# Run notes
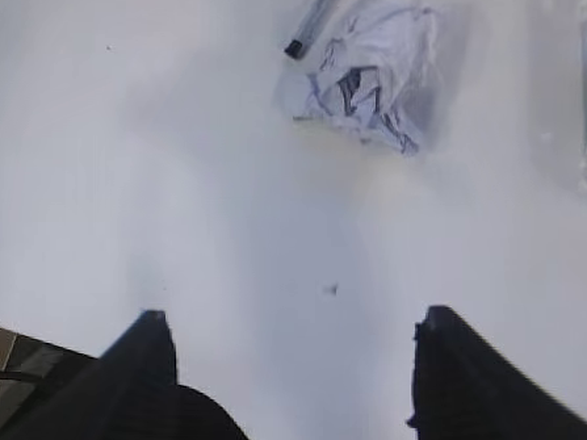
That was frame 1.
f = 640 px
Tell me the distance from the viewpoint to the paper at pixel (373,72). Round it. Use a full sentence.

The depth of the paper at pixel (373,72) is 30 centimeters.

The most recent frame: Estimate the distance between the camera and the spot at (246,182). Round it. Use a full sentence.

The distance between the lens and the spot at (246,182) is 36 centimeters.

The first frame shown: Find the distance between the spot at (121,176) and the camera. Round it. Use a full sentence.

The spot at (121,176) sits 37 centimeters from the camera.

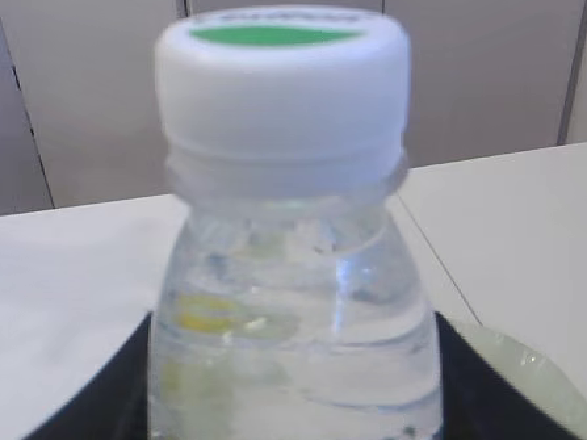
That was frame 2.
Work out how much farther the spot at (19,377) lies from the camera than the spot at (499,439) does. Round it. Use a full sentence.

From the camera, the spot at (19,377) is more distant than the spot at (499,439) by 52 centimeters.

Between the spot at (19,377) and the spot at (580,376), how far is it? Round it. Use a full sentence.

A straight line from the spot at (580,376) to the spot at (19,377) would be 50 centimeters long.

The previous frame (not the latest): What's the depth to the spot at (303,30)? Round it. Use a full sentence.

The depth of the spot at (303,30) is 35 centimeters.

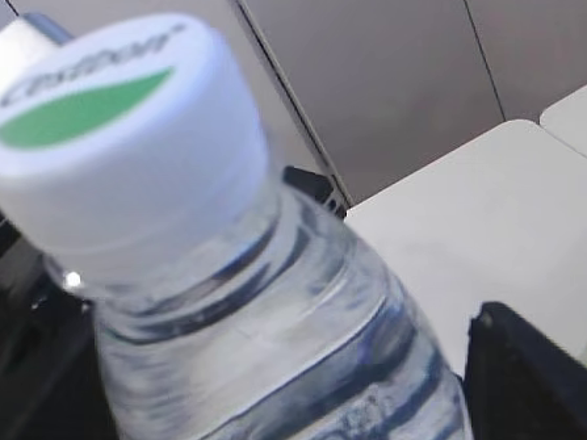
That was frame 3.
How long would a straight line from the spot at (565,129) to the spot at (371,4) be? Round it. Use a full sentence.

The segment joining the spot at (565,129) and the spot at (371,4) has a length of 42 centimeters.

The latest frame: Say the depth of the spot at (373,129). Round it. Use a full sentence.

Seen from the camera, the spot at (373,129) lies at a depth of 112 centimeters.

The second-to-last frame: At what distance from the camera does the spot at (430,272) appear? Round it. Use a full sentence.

The camera is separated from the spot at (430,272) by 70 centimeters.

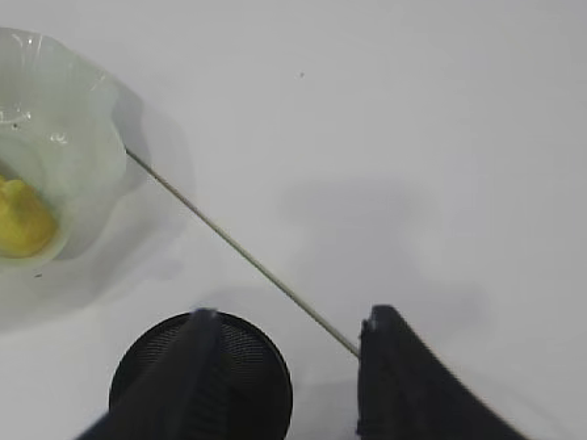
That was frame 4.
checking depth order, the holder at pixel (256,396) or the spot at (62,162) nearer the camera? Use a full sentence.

Between the spot at (62,162) and the holder at pixel (256,396), the nearer to the camera turns out to be the holder at pixel (256,396).

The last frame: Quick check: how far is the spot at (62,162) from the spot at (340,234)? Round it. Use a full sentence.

The spot at (62,162) and the spot at (340,234) sit about 21 centimeters from each other.

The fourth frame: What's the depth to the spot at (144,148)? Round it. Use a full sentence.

Seen from the camera, the spot at (144,148) lies at a depth of 49 centimeters.

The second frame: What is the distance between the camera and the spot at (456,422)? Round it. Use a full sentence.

The spot at (456,422) sits 8 centimeters from the camera.

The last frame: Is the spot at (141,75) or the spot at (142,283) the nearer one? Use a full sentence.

Weighing the spot at (141,75) against the spot at (142,283) for camera distance, the nearer is the spot at (142,283).

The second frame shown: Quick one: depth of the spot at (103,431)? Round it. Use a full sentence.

The distance from the camera to the spot at (103,431) is 8 centimeters.

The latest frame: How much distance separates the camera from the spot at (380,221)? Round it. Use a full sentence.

The range from the camera to the spot at (380,221) is 47 centimeters.

